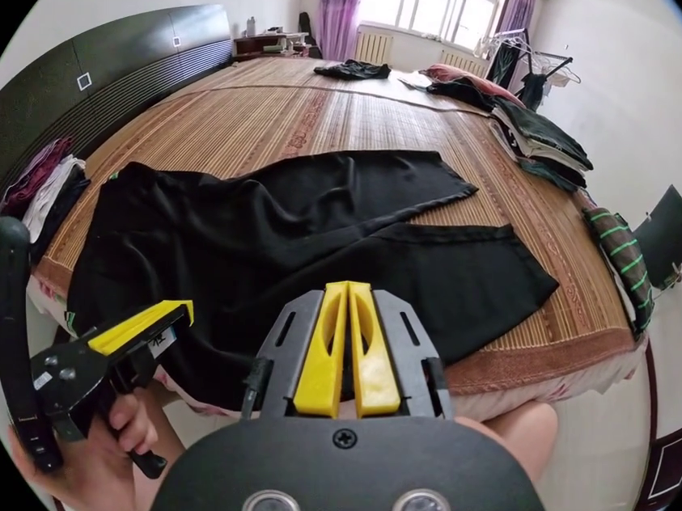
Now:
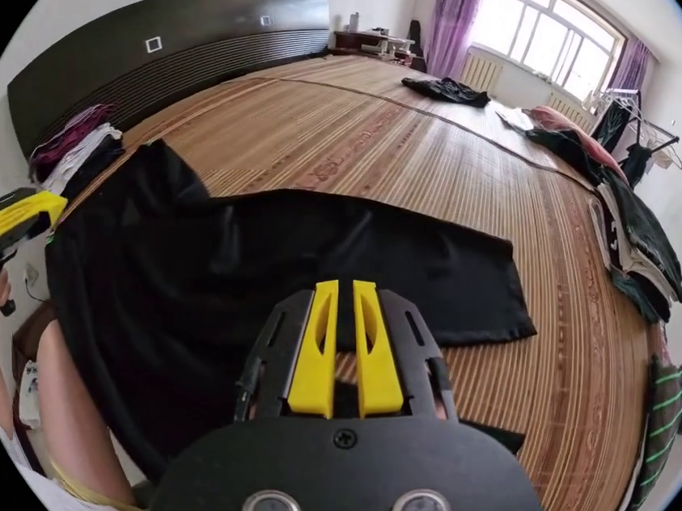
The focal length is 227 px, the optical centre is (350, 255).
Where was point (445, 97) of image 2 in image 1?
[354, 76]
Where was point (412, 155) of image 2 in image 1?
[351, 121]
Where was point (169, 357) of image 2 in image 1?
[252, 277]
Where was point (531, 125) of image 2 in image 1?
[429, 82]
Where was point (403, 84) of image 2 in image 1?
[316, 73]
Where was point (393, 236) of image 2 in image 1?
[364, 168]
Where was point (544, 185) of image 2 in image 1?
[450, 121]
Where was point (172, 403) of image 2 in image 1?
[273, 305]
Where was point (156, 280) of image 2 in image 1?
[208, 236]
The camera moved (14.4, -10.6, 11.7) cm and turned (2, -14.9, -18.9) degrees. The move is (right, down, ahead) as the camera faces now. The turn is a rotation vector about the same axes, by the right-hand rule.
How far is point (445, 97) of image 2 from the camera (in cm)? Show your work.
In image 1: (354, 76)
Lens distortion: too large to triangulate
Depth by eye ≈ 78.3 cm
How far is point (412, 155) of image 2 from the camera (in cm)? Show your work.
In image 1: (351, 121)
Lens distortion: too large to triangulate
Depth by eye ≈ 47.6 cm
